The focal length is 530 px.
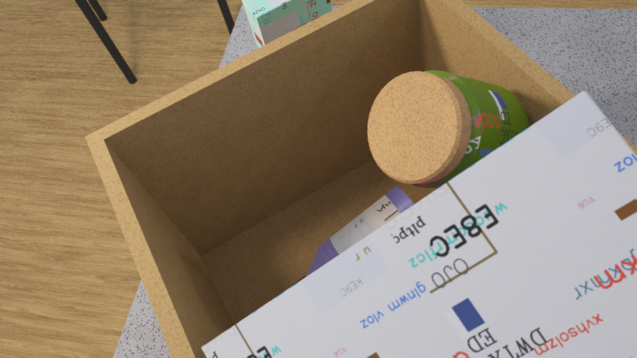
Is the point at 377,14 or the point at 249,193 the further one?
the point at 249,193

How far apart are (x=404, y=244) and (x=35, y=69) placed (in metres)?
2.011

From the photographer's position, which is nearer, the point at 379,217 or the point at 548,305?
the point at 548,305

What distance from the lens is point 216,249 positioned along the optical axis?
574 millimetres

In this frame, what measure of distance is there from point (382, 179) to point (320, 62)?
18.7cm

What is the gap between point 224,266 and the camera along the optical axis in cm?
56.2

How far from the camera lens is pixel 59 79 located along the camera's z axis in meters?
1.848

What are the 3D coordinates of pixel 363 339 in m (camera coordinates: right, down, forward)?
(0.020, 0.072, 0.238)

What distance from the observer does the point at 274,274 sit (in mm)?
549

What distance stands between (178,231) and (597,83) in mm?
500

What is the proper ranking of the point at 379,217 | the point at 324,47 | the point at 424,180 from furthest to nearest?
1. the point at 379,217
2. the point at 324,47
3. the point at 424,180

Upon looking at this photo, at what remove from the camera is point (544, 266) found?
0.700 feet

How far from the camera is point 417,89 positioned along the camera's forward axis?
1.062ft

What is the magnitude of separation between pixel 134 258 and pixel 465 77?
0.240 meters

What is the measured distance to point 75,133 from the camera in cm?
170.4

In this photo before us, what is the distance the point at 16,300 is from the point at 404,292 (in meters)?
1.482

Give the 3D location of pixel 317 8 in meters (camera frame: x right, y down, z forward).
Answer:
(-0.001, -0.181, 0.562)

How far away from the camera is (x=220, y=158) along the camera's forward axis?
472 millimetres

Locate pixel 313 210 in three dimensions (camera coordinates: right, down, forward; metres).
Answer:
(-0.005, 0.035, 0.582)

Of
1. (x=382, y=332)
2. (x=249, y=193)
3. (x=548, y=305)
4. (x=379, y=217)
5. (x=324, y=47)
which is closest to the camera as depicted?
(x=548, y=305)

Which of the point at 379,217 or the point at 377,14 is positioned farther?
the point at 379,217

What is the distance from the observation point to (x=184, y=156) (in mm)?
446

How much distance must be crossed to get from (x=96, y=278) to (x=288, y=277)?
41.41 inches
